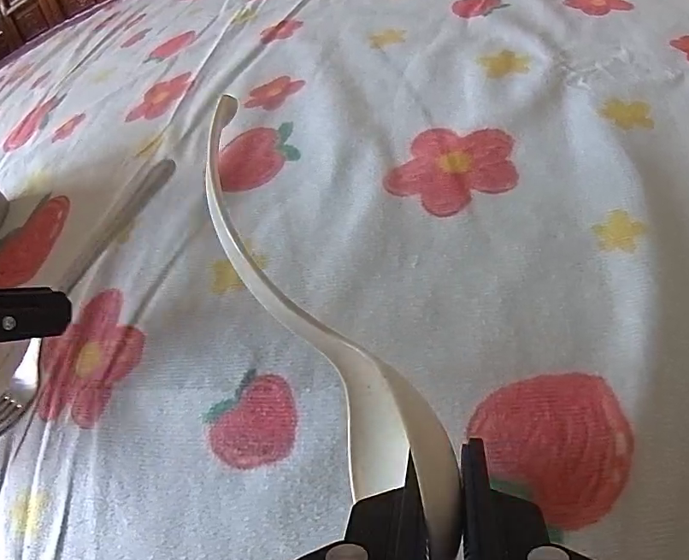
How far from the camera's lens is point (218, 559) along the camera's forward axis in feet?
0.481

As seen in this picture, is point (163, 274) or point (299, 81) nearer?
point (163, 274)

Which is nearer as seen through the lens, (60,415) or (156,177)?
(60,415)

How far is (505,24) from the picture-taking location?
282 mm

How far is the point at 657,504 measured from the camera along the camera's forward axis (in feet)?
0.377

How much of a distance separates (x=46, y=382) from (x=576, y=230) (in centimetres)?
24.0

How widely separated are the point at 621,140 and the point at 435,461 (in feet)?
0.553

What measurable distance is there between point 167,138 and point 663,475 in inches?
12.18

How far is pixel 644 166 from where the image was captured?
0.610 feet

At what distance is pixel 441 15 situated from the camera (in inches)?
12.07

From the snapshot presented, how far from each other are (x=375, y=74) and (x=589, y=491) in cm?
23.7

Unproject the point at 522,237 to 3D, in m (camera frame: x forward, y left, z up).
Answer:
(0.183, -0.064, 0.016)

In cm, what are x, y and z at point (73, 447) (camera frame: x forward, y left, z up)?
(19.2, 11.6, -6.5)

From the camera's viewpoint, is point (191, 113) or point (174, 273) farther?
point (191, 113)

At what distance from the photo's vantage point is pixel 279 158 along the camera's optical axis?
256 mm

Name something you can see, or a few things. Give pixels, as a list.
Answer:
- white plastic spoon (379, 409)

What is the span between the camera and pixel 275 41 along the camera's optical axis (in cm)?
34.9

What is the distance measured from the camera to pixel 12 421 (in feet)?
0.703
